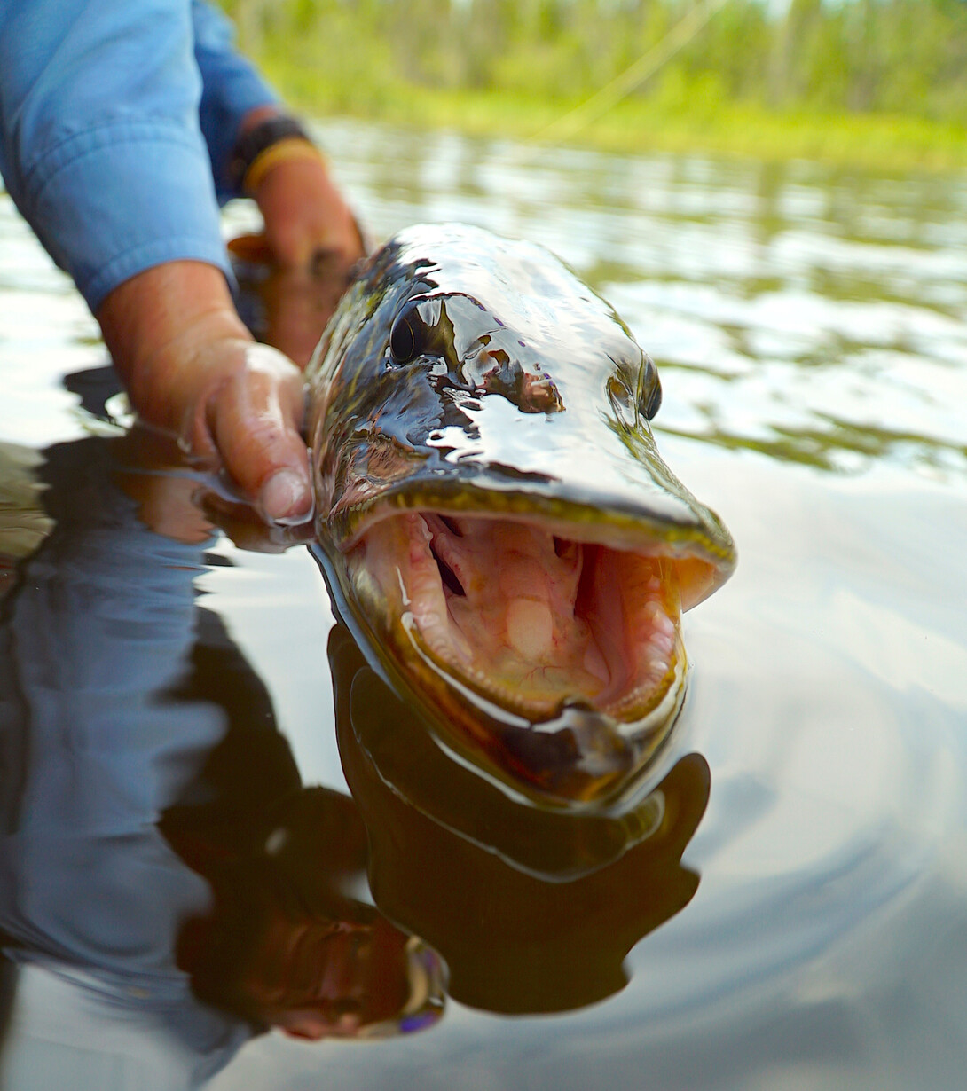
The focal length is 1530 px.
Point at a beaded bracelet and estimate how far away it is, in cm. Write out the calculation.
Location: (269, 151)
Opposite edges: (228, 175), (304, 129)
Apparent span = sqrt((304 - 228)^2 + (175 - 129)^2) = 89 px
Real span ≈ 6.5 cm
Depth = focal length * real span / apparent span = 1530 * 6.5 / 89 = 111.7 cm
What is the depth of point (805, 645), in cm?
54.6
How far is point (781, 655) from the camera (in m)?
0.54
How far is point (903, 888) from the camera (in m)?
0.43
